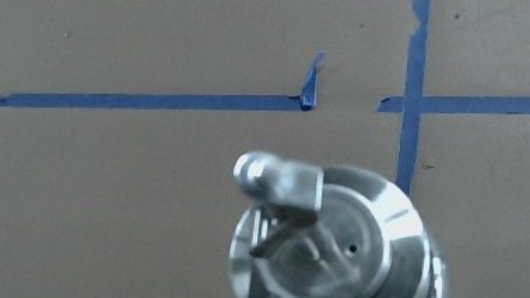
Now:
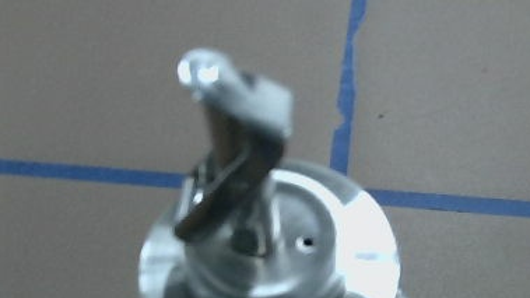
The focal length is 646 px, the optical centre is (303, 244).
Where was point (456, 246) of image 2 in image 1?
out of view
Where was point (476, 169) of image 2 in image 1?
out of view
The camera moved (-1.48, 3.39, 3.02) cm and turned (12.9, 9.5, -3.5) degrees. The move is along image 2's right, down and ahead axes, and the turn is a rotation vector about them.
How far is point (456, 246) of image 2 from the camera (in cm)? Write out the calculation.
Match in image 1: out of view, so can't triangulate
Estimated depth ≈ 32.3 cm
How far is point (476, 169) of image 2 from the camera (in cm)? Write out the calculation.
Match in image 1: out of view, so can't triangulate
Estimated depth ≈ 35.0 cm
